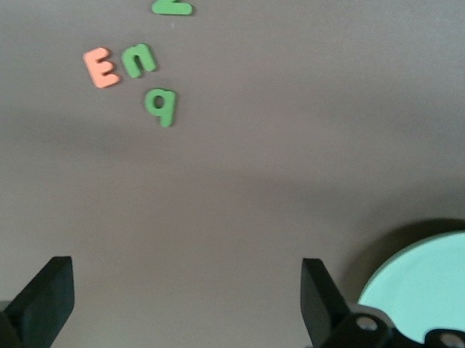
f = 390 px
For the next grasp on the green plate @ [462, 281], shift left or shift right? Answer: right
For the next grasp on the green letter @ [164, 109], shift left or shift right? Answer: left
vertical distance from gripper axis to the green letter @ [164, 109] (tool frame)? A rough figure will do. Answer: up: 67 mm
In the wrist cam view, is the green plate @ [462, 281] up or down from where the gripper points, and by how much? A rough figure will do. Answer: down: 96 mm
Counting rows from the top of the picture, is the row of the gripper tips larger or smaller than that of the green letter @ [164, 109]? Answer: larger
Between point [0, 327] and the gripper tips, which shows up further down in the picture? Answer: point [0, 327]
